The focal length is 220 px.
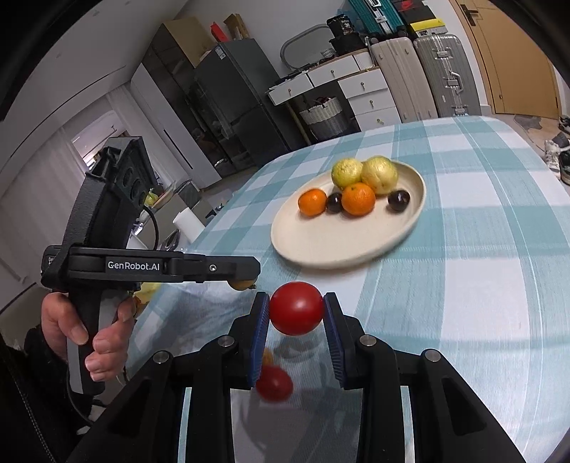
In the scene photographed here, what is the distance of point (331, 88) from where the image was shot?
173.5cm

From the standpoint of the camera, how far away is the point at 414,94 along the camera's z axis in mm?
1197

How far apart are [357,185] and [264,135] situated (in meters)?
2.324

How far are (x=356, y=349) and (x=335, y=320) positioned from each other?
21 mm

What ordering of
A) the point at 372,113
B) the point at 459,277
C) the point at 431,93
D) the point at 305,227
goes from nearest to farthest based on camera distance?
1. the point at 459,277
2. the point at 305,227
3. the point at 431,93
4. the point at 372,113

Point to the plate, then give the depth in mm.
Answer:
(341,246), 240 mm

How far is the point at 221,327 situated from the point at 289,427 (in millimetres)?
146

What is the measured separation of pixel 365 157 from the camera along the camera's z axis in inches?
14.95

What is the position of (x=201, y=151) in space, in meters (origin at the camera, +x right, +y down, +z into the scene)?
(-1.499, -1.511, 3.012)

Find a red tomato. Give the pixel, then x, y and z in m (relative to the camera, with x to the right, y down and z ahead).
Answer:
[296, 309], at (0.001, 0.032, 0.109)

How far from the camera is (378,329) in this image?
6.15 inches

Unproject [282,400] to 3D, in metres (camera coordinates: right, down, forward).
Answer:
(-0.010, 0.124, 0.145)

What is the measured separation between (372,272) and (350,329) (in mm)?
123

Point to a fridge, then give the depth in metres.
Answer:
[235,103], 2.029 metres

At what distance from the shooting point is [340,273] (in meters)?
0.217

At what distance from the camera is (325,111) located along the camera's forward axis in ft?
5.496

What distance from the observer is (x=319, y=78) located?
1.463 meters

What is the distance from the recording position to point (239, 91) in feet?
6.170

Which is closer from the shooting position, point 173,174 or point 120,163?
point 120,163

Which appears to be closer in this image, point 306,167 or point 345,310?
point 345,310
